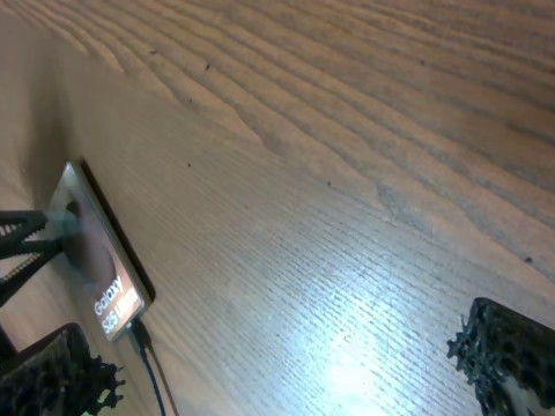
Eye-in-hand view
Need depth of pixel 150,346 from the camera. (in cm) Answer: Pixel 150,346 sits about 31.2 cm away.
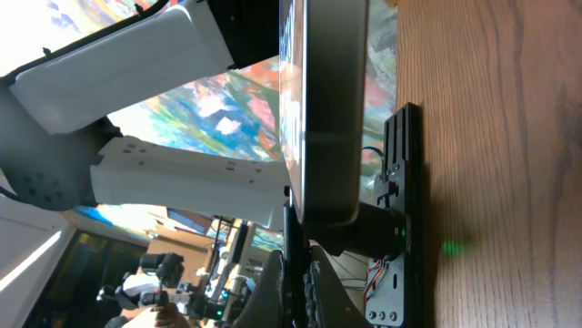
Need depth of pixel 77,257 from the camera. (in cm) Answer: Pixel 77,257 sits about 398.9 cm away.
